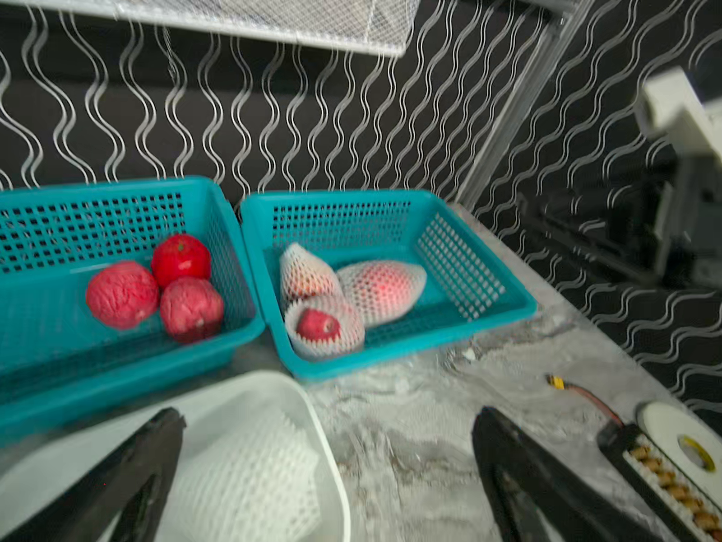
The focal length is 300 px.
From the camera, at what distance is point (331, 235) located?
50.0 centimetres

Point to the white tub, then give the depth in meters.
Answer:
(232, 404), 0.283 meters

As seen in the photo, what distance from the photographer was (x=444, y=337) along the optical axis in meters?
0.339

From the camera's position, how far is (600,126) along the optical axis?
1.911 feet

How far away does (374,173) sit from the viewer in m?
0.603

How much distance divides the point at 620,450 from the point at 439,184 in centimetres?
53.1

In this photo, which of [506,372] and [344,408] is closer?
[344,408]

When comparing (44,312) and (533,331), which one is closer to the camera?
(44,312)

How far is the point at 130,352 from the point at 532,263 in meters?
0.782

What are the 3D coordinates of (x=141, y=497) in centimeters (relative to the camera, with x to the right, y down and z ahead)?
(-5.9, 5.7, 7.8)

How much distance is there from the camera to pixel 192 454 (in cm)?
25.7

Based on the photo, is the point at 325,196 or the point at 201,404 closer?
the point at 201,404

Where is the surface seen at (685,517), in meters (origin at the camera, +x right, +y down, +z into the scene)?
(0.355, 0.255, 0.390)

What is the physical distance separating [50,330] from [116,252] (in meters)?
0.112

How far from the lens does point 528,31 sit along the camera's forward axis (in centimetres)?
57.3

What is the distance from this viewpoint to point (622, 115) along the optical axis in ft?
1.821

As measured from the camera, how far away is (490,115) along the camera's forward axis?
0.673m

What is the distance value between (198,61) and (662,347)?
0.824 meters
